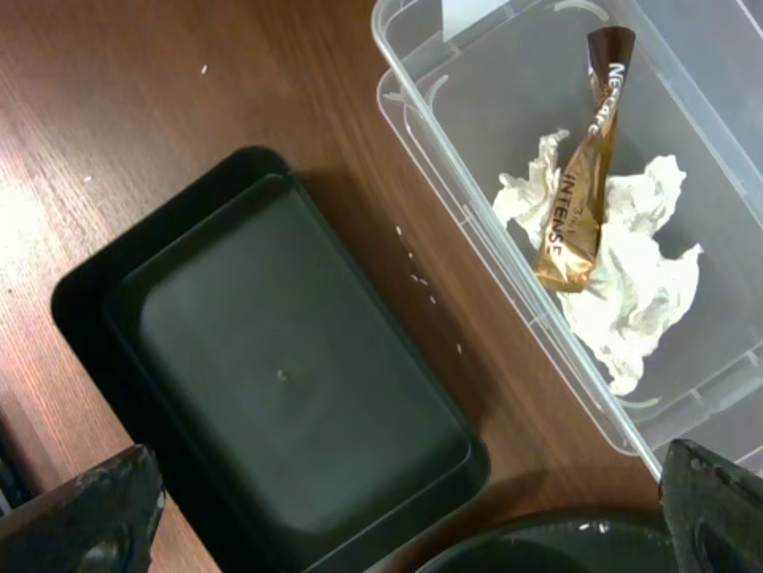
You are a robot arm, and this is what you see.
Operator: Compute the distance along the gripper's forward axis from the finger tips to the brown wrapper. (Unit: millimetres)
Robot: Estimated 238 mm.
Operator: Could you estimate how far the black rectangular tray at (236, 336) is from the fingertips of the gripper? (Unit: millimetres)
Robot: It's 305 mm.
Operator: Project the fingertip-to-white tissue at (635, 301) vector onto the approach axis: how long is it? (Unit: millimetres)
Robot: That'd be 231 mm.
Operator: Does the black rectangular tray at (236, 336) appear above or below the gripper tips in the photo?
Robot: The black rectangular tray at (236, 336) appears above the gripper tips in the photo.
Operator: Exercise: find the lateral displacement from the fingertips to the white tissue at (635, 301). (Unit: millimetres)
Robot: Approximately 145 mm to the right.
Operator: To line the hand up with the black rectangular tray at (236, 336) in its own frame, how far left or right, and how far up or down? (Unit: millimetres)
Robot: It's 130 mm to the left and 123 mm down in the gripper's frame.
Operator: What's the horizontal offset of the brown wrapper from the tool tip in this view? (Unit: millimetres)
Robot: 98 mm to the right.
